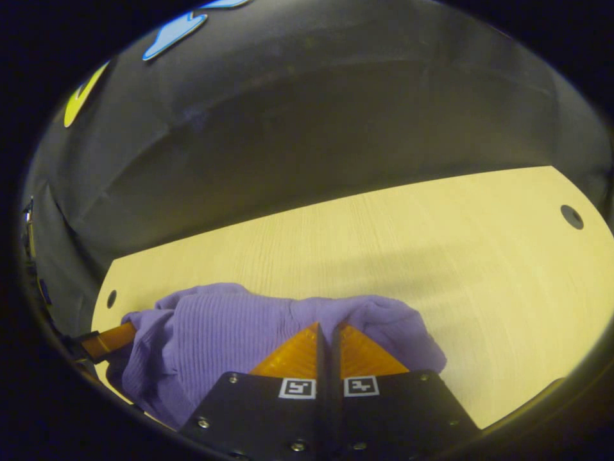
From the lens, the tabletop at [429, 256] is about 17.0 cm away.
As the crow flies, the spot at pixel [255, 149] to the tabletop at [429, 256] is 23.7 cm.
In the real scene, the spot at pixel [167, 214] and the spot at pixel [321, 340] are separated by 35.2 cm, point to point.
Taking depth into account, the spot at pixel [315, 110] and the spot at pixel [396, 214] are 16.6 cm apart.
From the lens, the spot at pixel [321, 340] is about 11.7 cm away.
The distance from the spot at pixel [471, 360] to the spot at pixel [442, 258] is 11.2 cm.
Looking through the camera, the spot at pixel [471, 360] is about 8.2 cm away.
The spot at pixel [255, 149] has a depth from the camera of 23.0 cm.
